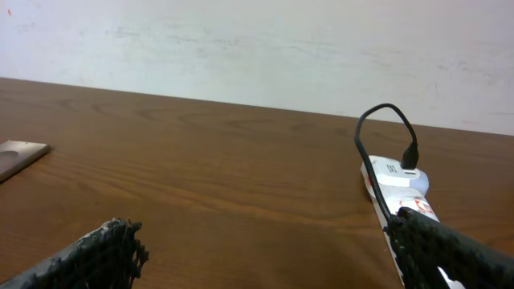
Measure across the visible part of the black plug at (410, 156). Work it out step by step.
Physical size ≈ 3.3 cm
Opposite edges: (407, 169), (414, 142)
Size in pixels = √((414 − 407)² + (169 − 142)²) = 28 px
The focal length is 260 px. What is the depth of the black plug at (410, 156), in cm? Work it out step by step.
Depth = focal length × physical size ÷ size in pixels = 260 × 3.3 ÷ 28 = 30.6 cm
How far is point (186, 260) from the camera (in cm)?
26.4
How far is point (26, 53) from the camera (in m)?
0.644
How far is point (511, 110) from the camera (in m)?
0.535
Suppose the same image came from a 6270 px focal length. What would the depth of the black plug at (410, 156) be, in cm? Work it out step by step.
Depth = focal length × physical size ÷ size in pixels = 6270 × 3.3 ÷ 28 = 739.0 cm
